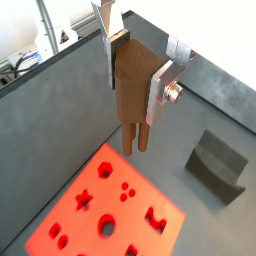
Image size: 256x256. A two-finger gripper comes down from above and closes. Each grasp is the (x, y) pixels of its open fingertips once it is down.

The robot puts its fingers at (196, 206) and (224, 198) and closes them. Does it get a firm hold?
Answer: No

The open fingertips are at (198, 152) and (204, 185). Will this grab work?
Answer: Yes

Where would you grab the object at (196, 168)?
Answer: [[183, 163], [208, 159]]

